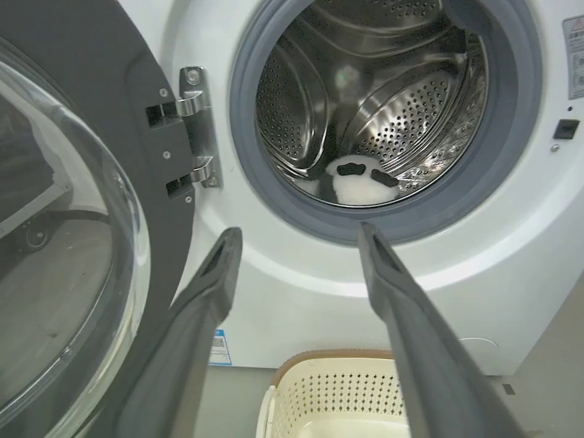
From where this photo was taken, how far away is the point at (272, 310)?
=> The point at (272, 310) sits about 18.7 in away.
please estimate depth for the point at (559, 412)
=> Close to 19.8 in.
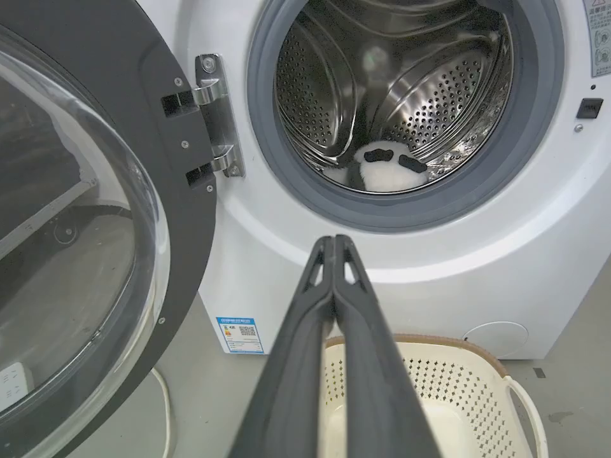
From where this photo was taken, how far away is the point at (222, 345)?
=> The point at (222, 345) sits about 24.2 in away.
please estimate depth for the point at (90, 320)
=> Close to 12.2 in.
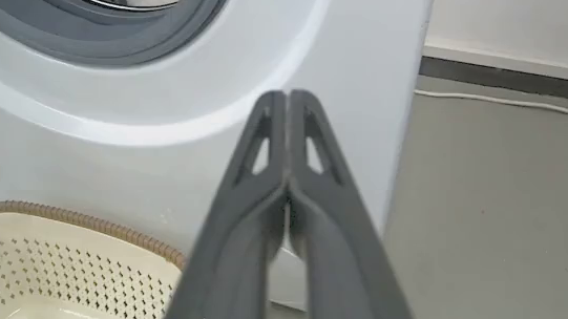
From where this photo was taken, how far away is the point at (176, 163)?
=> The point at (176, 163) sits about 19.4 in away.
please estimate depth for the point at (86, 2)
=> Close to 20.5 in.
